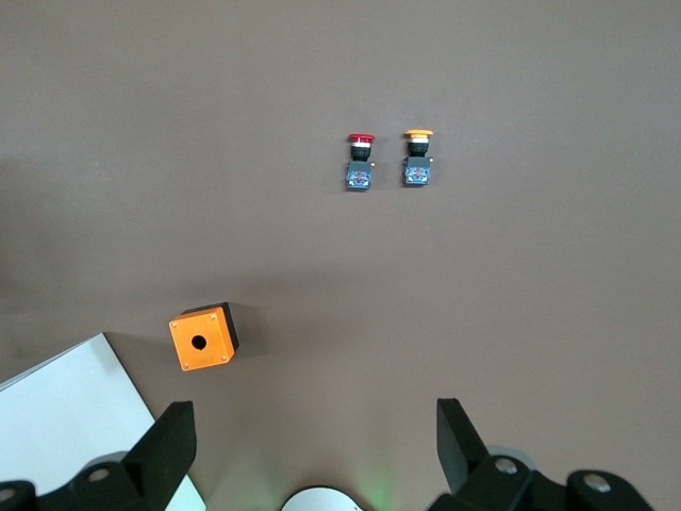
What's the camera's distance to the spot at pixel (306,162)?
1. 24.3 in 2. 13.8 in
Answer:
1
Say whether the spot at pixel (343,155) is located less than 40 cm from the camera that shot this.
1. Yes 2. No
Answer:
2
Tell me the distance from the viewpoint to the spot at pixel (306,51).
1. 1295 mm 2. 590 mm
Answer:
2
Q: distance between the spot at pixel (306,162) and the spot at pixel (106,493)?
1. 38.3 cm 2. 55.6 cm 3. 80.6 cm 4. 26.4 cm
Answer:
2
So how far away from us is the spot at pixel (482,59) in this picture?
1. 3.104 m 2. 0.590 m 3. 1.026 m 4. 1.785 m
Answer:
2
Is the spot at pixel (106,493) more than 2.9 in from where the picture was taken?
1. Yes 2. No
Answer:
1
